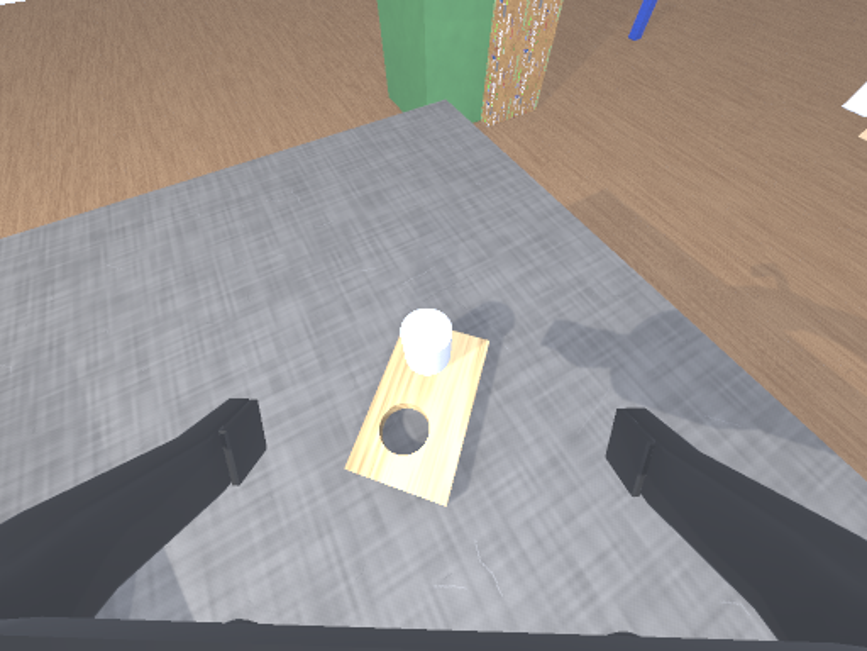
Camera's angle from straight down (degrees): 29
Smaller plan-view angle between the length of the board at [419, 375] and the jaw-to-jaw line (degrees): 74
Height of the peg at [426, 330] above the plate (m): 0.037
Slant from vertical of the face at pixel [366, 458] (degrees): 90
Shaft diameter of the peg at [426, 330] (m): 0.033
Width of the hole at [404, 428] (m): 0.033
